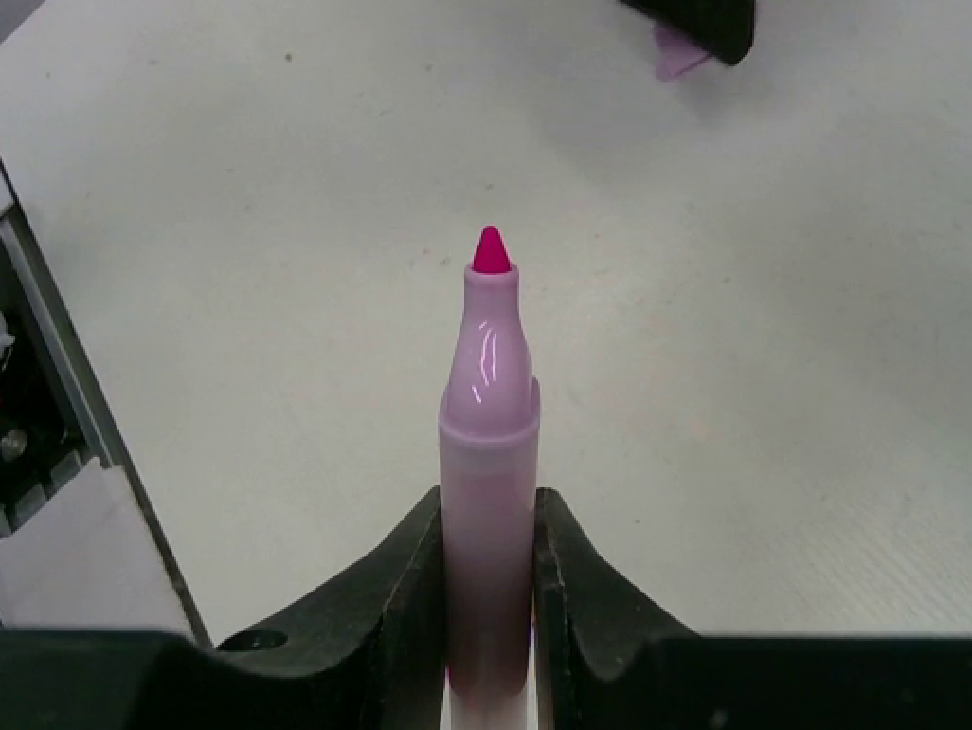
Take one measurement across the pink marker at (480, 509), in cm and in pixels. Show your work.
Real size ≈ 1.4 cm
Edge pixels: (442, 509), (533, 509)
Apparent size = 533 − 442 = 91 px
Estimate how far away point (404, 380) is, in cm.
36.1
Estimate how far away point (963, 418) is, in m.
0.273
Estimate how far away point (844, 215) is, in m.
0.310
